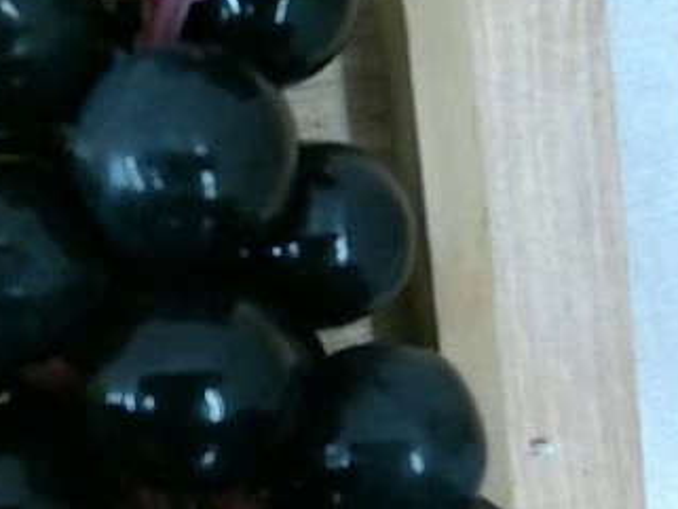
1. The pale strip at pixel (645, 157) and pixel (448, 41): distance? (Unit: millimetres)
46 mm
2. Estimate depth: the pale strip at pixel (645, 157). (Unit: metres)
0.134 m
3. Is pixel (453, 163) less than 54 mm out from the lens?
no
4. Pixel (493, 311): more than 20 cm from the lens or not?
no
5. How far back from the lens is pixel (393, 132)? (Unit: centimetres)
11.7 cm
